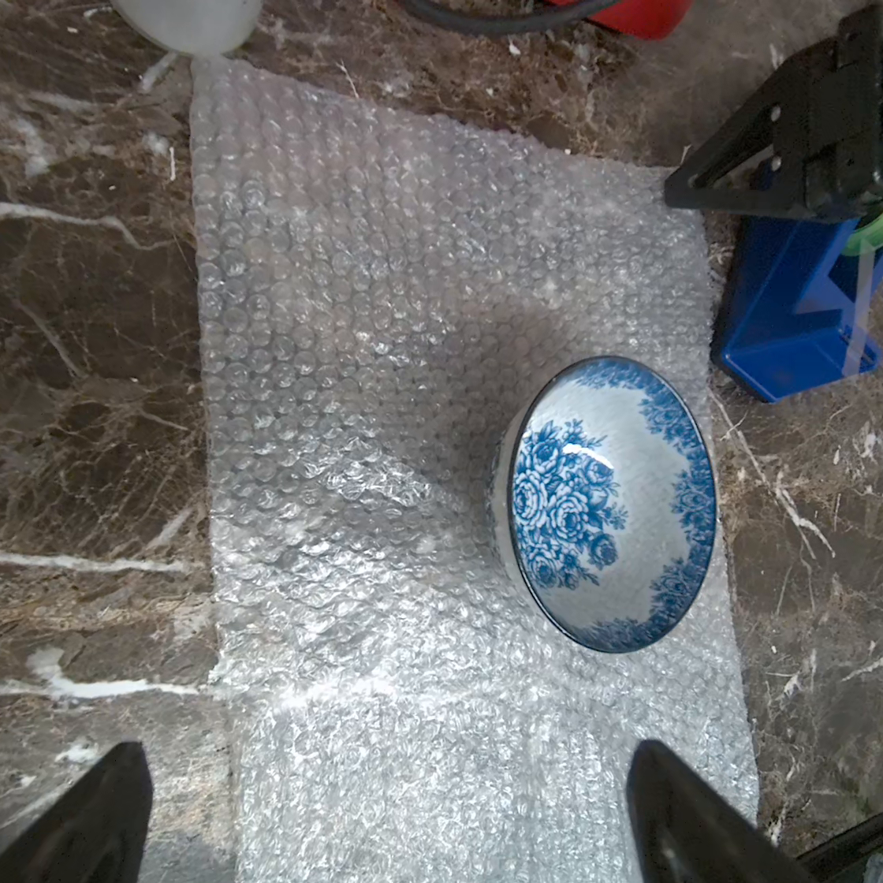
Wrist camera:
What's the left-right separation from the fingertips to the bubble wrap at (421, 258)?
Right by 17 millimetres.
Does pointing the jaws straight at the bubble wrap require an upward or a downward shift in the gripper camera image?
1) down
2) up
2)
On which side, left or right, of the fingers is the bowl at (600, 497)?
1) right
2) left
1)
The bowl: how far in front of the fingers, along the direction the hand points?
1) 108 millimetres
2) 67 millimetres
3) 282 millimetres
4) 174 millimetres
4)
How far ahead of the fingertips, along the gripper's axis, is the bubble wrap?
1) 836 millimetres
2) 527 millimetres
3) 332 millimetres
4) 209 millimetres
4)
